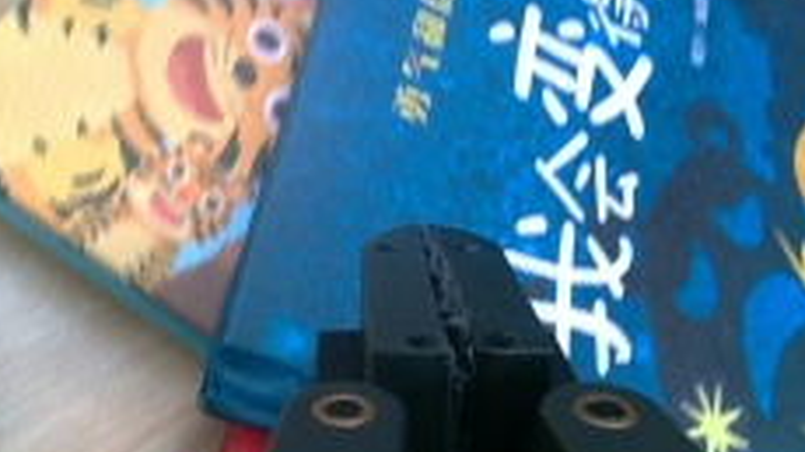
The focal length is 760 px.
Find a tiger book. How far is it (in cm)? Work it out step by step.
Position in the image: (138, 89)
Edge pixels: (0, 17), (283, 108)
Span in the image = √((283 - 0)² + (108 - 17)²) = 297 px
Physical span ≈ 5.1 cm
Depth = focal length × physical span / span in the image = 760 × 5.1 / 297 = 13.1 cm
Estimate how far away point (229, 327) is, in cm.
11.8
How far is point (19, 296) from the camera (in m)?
0.14
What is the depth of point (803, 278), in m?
0.18
